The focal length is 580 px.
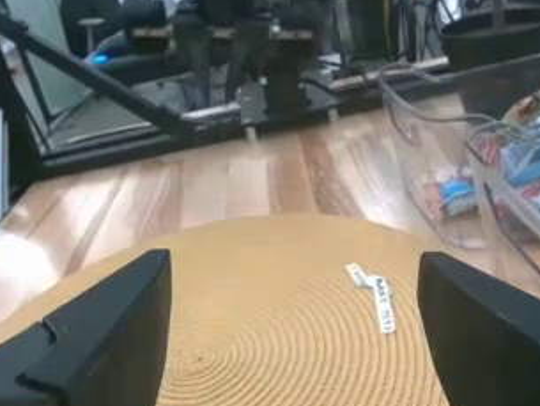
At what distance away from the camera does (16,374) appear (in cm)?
6.1

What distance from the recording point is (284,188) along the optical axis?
0.58 metres

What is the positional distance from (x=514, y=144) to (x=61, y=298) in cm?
39.2

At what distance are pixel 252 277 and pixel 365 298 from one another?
0.09 m

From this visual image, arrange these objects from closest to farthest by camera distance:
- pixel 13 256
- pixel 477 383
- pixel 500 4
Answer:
pixel 477 383
pixel 13 256
pixel 500 4

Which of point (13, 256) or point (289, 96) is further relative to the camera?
point (289, 96)

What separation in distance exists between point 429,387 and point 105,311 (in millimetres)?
271

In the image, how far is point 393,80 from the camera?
0.79 m

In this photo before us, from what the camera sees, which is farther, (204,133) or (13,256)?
(204,133)

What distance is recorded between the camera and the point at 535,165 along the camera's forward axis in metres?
0.46

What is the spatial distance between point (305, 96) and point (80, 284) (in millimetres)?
393

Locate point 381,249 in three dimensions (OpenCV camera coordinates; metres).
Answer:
(0.084, 0.035, 0.445)

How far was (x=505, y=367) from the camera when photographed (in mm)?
81

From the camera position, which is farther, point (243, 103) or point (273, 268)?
point (243, 103)

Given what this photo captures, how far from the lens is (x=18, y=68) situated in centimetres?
72.6

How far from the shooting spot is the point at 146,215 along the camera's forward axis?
594 millimetres

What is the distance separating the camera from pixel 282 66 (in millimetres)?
729

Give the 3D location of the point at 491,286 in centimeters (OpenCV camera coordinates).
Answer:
(3.4, 1.3, 9.1)

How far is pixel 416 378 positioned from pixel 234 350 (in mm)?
113

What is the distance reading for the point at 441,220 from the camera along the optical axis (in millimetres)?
462

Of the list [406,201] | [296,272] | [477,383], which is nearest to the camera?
[477,383]

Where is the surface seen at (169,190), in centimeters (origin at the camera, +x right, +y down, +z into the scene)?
(-11.4, -1.4, 64.1)

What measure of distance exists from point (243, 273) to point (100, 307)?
37.3 cm
